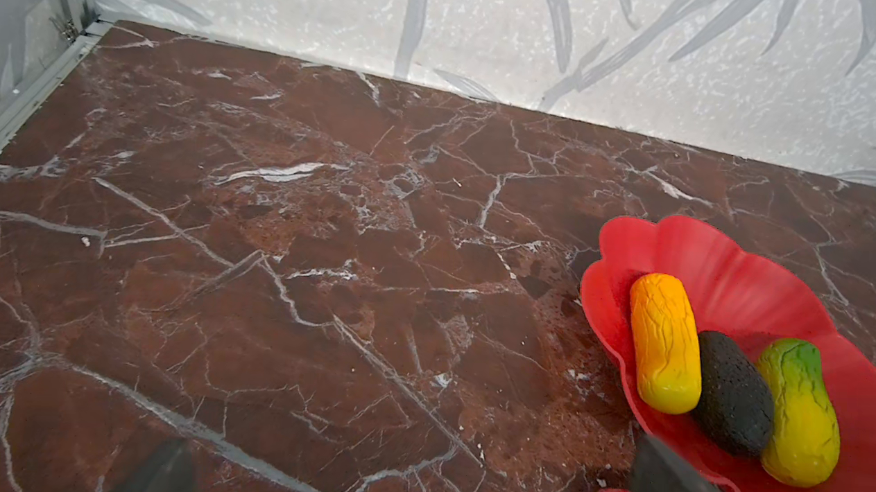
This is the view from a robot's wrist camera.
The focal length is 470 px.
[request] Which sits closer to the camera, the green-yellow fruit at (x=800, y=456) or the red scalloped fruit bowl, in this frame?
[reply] It looks like the green-yellow fruit is nearer.
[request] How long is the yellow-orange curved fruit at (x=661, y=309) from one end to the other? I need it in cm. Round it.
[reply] It's 11 centimeters long.
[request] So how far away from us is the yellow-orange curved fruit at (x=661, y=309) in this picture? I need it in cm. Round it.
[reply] 38 centimeters or so.
